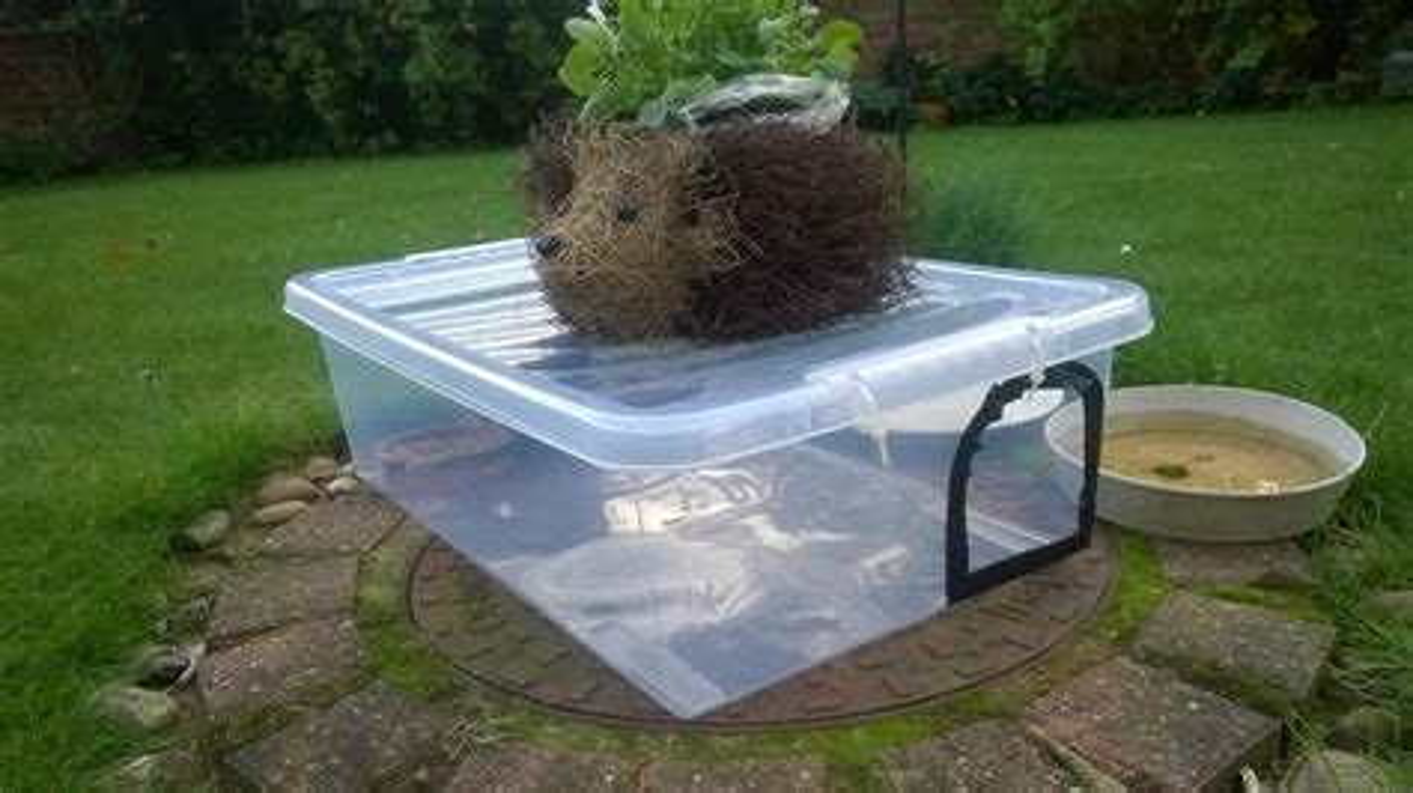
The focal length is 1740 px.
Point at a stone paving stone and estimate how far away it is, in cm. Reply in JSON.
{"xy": [1238, 642], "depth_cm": 121.5}
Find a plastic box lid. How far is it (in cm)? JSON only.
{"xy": [687, 383], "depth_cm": 116.4}
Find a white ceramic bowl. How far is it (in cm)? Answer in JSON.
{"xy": [1211, 502], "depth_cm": 132.0}
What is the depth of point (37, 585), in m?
1.379
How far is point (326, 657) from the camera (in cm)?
126.3
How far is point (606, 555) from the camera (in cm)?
129.7
